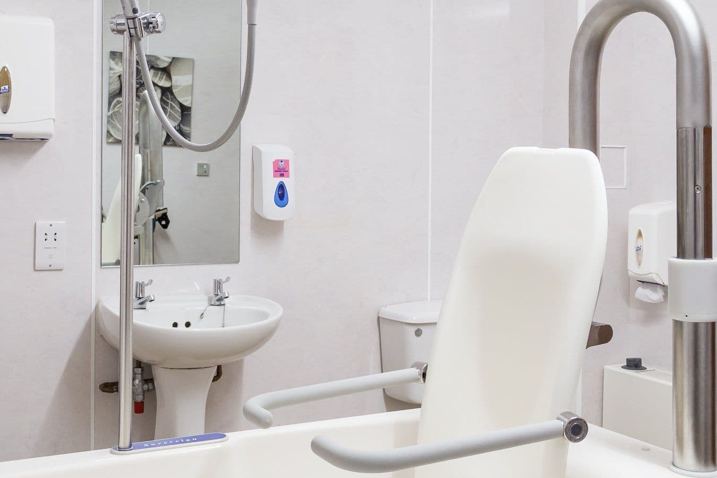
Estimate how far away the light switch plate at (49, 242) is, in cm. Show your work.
Edge pixels: (49, 220), (49, 270)
True span ~ 15.3 cm
Span in the image = 270 - 220 = 50 px
Focal length ~ 930 px
Depth = focal length * true span / span in the image = 930 * 15.3 / 50 = 284.6 cm
